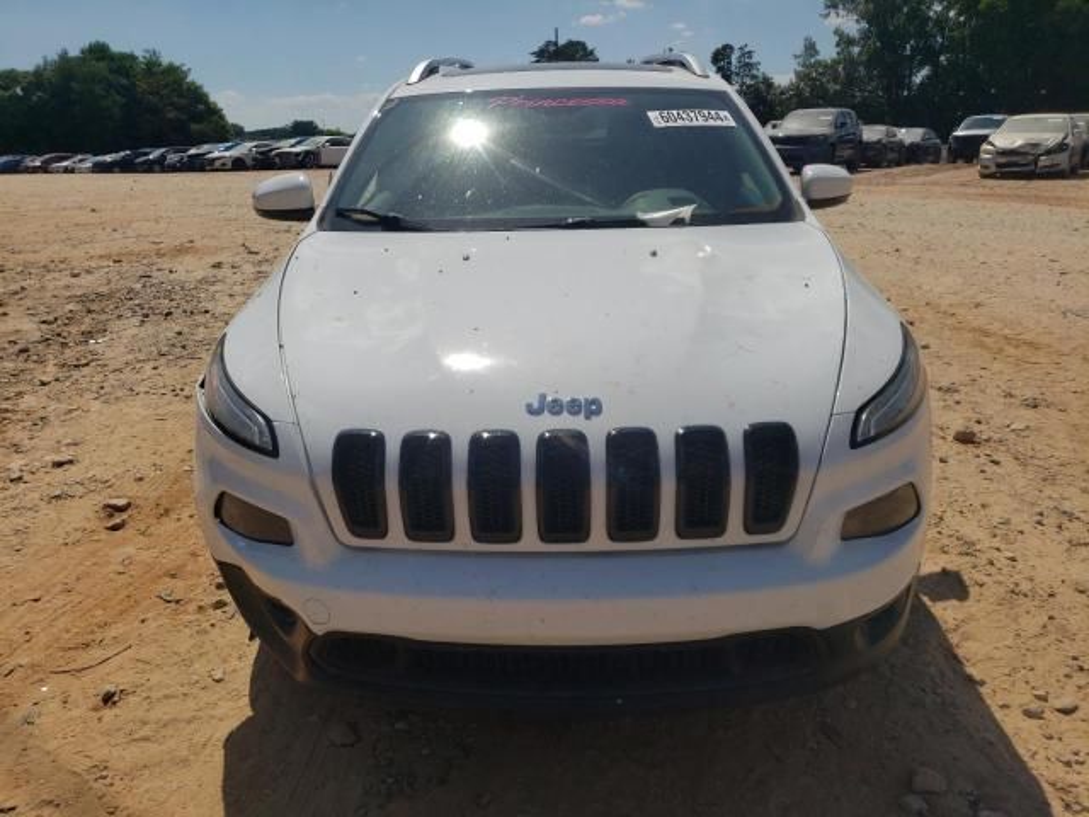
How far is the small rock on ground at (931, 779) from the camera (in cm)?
228.1
